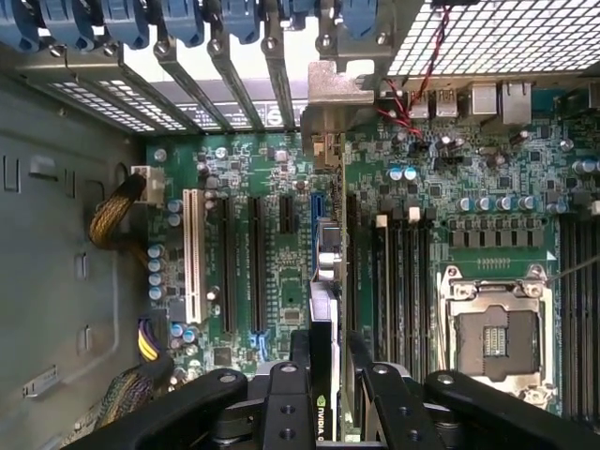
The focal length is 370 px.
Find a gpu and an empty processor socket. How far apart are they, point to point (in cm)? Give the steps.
Gpu: at (324, 305), depth ≈ 15.5 cm
Empty processor socket: at (492, 333), depth ≈ 24.3 cm
Difference in the image plane ≈ 12.2 cm
Depth difference = 24.3 − 15.5 = 8.8 cm
Total distance = √(difference in the image plane² + depth difference²) = √(12.2² + 8.8²) = 15.0 cm
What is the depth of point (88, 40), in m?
0.131
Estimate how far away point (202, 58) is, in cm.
14.1
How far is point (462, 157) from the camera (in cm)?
23.3
